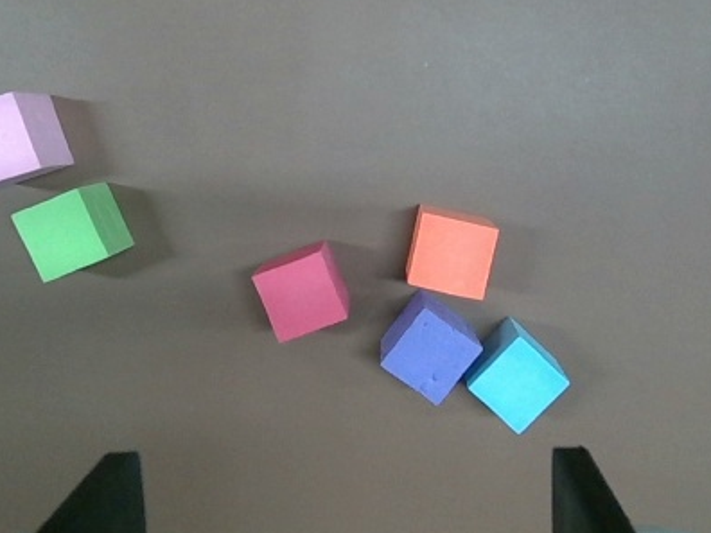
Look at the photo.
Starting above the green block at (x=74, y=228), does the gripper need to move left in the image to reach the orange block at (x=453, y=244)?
no
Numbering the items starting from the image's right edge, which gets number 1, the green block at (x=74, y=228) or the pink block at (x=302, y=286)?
the pink block
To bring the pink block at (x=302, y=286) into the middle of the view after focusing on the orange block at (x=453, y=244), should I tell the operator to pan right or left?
left
